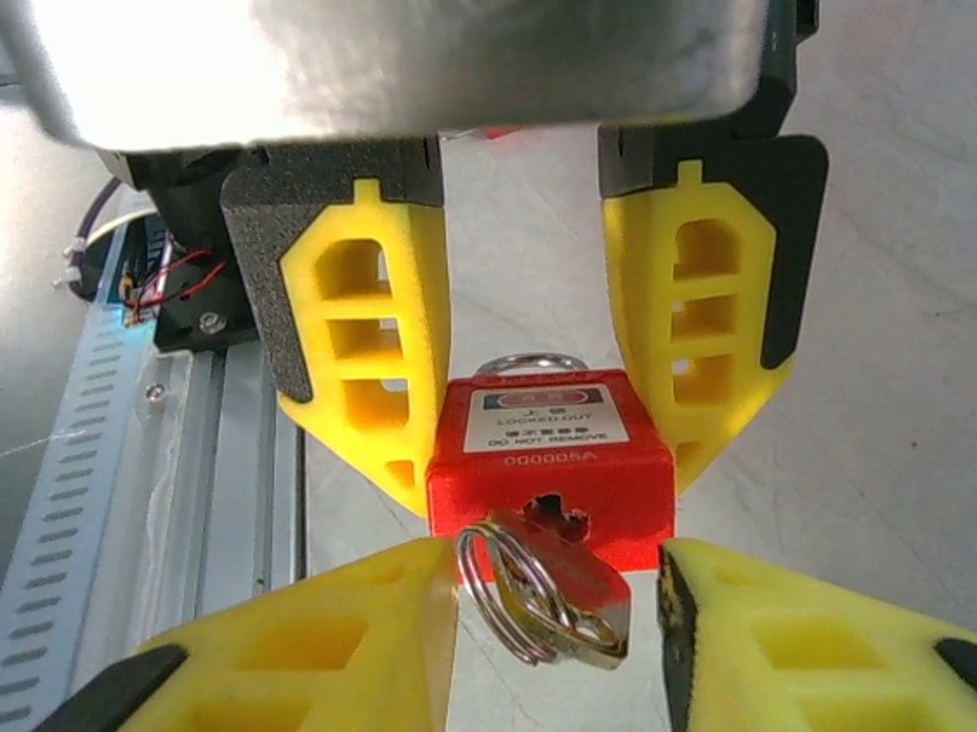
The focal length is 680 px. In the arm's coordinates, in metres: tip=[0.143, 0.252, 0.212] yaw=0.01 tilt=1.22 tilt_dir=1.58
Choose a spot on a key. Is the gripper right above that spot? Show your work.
Key: pixel (573, 594)
Going straight down, the gripper lands at: (558, 582)
Offset right in the image ≈ 0.002 m
Offset up in the image ≈ -0.001 m
Image right, in the arm's axes = (cos(yaw), sin(yaw)) = (cos(0.01), sin(0.01)) = (1.000, 0.010)
Image up, in the arm's axes = (-sin(yaw), cos(yaw)) = (-0.010, 1.000)
Move = offset right * image right + offset up * image up = 0.002 * (1.000, 0.010) + (-0.001) * (-0.010, 1.000) = (0.002, -0.001) m
New position = tip + move = (0.143, 0.252) + (0.002, -0.001) = (0.145, 0.251) m
Distance to move = sqrt(0.002^2 + (-0.001)^2) = 0.002 m
Lined up (within 0.02 m)? 0.002 < 0.02, so yes
